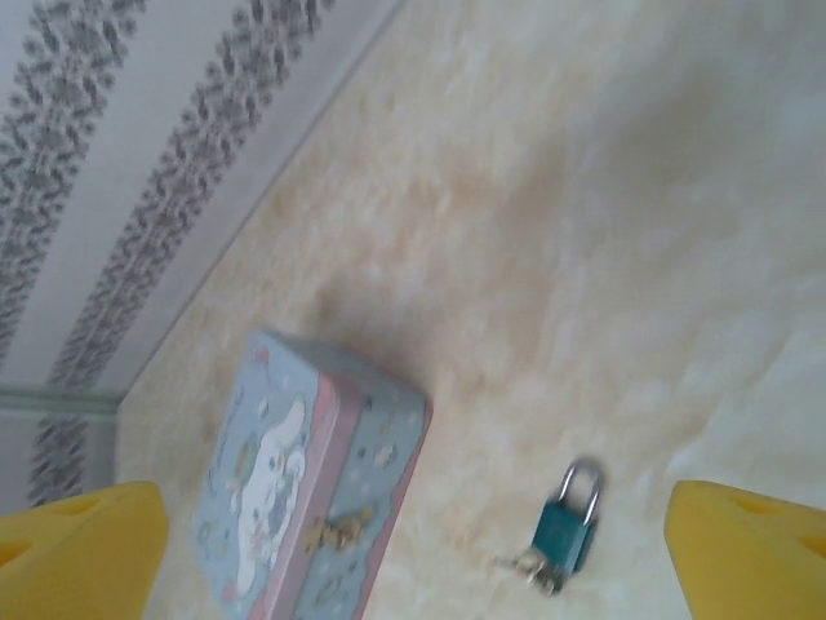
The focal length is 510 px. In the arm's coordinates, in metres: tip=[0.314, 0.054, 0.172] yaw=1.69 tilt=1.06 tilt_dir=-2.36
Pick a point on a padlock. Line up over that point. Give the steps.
Padlock: pixel (568, 523)
Where the gripper would land: (722, 489)
Gap right in the image ≈ -0.064 m
Gap up in the image ≈ -0.015 m
Image right, in the arm's axes = (cos(yaw), sin(yaw)) = (cos(1.69), sin(1.69)) = (-0.119, 0.993)
Image up, in the arm's axes = (-sin(yaw), cos(yaw)) = (-0.993, -0.119)
Move = gap right × image right + gap up × image up = -0.064 × (-0.119, 0.993) + (-0.015) × (-0.993, -0.119) = (0.023, -0.062) m
New position = tip + move = (0.314, 0.054) + (0.023, -0.062) = (0.337, -0.008) m
Length of the move = √(0.023² + (-0.062)²) = 0.066 m
Lined up to begin with (within 0.02 m)? 0.066 ≥ 0.02, so no
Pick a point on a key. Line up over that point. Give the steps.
Key: pixel (528, 568)
Where the gripper would land: (722, 489)
Gap right in the image ≈ -0.094 m
Gap up in the image ≈ -0.039 m
Image right, in the arm's axes = (cos(yaw), sin(yaw)) = (cos(1.69), sin(1.69)) = (-0.119, 0.993)
Image up, in the arm's axes = (-sin(yaw), cos(yaw)) = (-0.993, -0.119)
Move = gap right × image right + gap up × image up = -0.094 × (-0.119, 0.993) + (-0.039) × (-0.993, -0.119) = (0.050, -0.089) m
New position = tip + move = (0.314, 0.054) + (0.050, -0.089) = (0.364, -0.035) m
Length of the move = √(0.050² + (-0.089)²) = 0.102 m
Lined up to begin with (within 0.02 m)? 0.102 ≥ 0.02, so no
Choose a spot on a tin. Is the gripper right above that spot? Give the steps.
Tin: pixel (311, 491)
Where the gripper would land: (722, 489)
Gap right in the image ≈ -0.178 m
Gap up in the image ≈ -0.002 m
Image right, in the arm's axes = (cos(yaw), sin(yaw)) = (cos(1.69), sin(1.69)) = (-0.119, 0.993)
Image up, in the arm's axes = (-sin(yaw), cos(yaw)) = (-0.993, -0.119)
Move = gap right × image right + gap up × image up = -0.178 × (-0.119, 0.993) + (-0.002) × (-0.993, -0.119) = (0.023, -0.177) m
New position = tip + move = (0.314, 0.054) + (0.023, -0.177) = (0.337, -0.123) m
Length of the move = √(0.023² + (-0.177)²) = 0.178 m
Lined up (within 0.02 m)? 0.178 ≥ 0.02, so no
